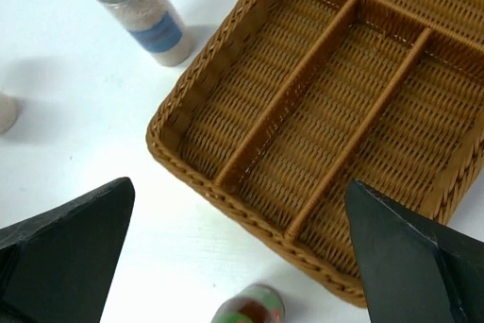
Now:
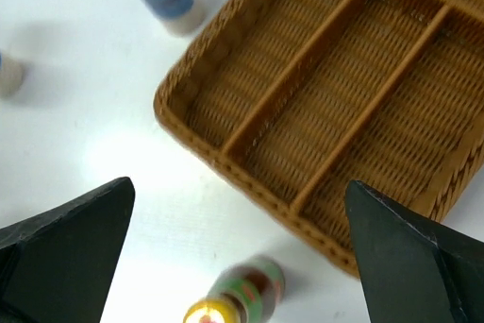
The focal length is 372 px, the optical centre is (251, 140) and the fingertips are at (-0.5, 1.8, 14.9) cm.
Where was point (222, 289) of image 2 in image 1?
out of view
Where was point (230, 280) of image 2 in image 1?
[226, 316]
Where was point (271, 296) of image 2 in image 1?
out of view
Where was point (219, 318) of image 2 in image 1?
out of view
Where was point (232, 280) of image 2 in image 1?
[228, 316]
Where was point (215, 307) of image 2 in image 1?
out of view
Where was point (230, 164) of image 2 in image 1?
[224, 194]
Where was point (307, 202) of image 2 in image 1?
[302, 228]
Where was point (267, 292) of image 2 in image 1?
out of view
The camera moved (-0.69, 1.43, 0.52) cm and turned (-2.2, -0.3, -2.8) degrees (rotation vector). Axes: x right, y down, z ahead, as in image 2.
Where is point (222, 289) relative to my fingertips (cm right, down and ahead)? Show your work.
In image 1: out of view, so can't triangulate
Estimated depth: about 24.5 cm
Right of the camera = (x - centre x) * depth / focal length = (222 - 251) * 24.5 / 372 = -1.9 cm
Down from the camera = (y - centre y) * depth / focal length = (289 - 140) * 24.5 / 372 = 9.8 cm
From the fingertips = (right, down, depth) - fingertips = (-1.9, 9.8, 24.5) - (-0.5, 1.8, 14.9) = (-1.4, 8.0, 9.6) cm
Is that point where the fingertips would close? no
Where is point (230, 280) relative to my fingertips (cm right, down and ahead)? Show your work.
In image 1: (226, 316)
Lens distortion: small
With the camera's turn undone = (226, 316) rotated by (2.2, 0.3, 2.8) degrees = (220, 297)
Disparity in y = 297 - 280 = 17 px
Pixels from centre = 297 - 140 = 157 px
Depth = (focal length * move down - pixels from centre * move ahead) / disparity = (372 * 1.43 - 157 * 0.52) / 17 = (531.96 - 81.64) / 17 = 450.32 / 17 = 26.5 cm
Right of the camera = (x - centre x) * depth / focal length = (230 - 251) * 26.5 / 372 = -1.5 cm
Down from the camera = (y - centre y) * depth / focal length = (280 - 140) * 26.5 / 372 = 10.0 cm
From the fingertips = (right, down, depth) - fingertips = (-1.5, 10.0, 26.5) - (-0.5, 1.8, 14.9) = (-1.0, 8.2, 11.6) cm
Is that point where the fingertips would close? no
